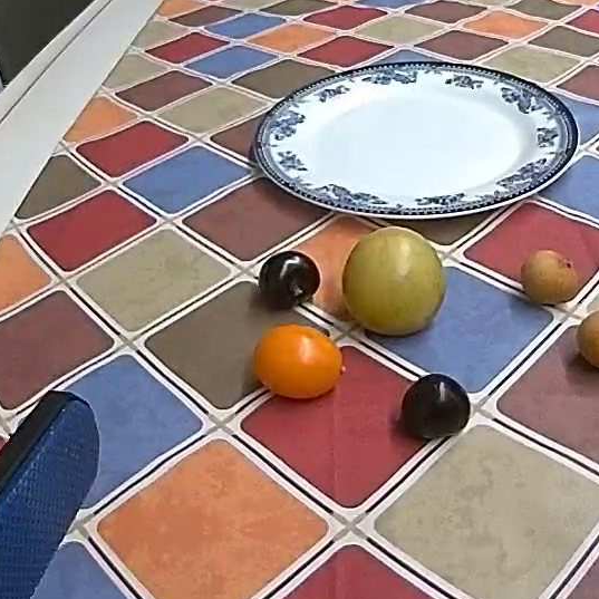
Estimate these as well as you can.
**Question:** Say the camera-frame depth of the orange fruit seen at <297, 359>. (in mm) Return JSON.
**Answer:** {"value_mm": 280}

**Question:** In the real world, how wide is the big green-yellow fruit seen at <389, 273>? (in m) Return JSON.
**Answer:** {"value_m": 0.046}

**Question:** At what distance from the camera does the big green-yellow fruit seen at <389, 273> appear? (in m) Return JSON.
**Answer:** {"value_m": 0.306}

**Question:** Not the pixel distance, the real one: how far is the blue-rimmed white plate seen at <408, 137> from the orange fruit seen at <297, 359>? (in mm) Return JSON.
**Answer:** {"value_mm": 235}

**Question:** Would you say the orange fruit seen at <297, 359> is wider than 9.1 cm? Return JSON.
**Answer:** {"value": false}

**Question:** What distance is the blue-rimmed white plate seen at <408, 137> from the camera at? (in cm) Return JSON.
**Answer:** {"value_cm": 47.9}

